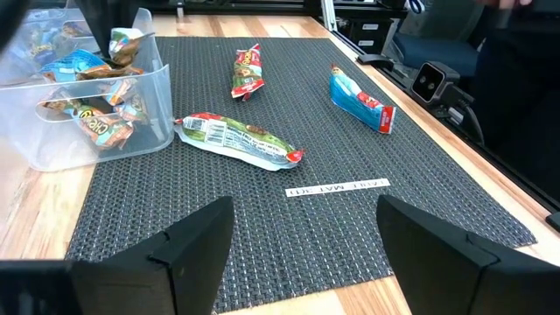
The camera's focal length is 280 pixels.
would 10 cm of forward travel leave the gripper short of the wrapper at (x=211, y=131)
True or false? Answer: true
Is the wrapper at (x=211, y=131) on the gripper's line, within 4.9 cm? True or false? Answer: false
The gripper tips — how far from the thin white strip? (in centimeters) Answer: 18
